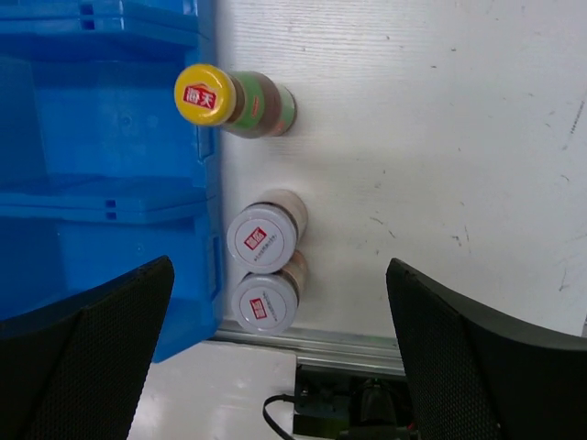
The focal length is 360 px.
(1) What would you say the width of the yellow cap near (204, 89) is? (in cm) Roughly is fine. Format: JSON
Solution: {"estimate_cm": 3}
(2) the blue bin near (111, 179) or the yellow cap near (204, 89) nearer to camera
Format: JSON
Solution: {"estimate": "yellow cap"}
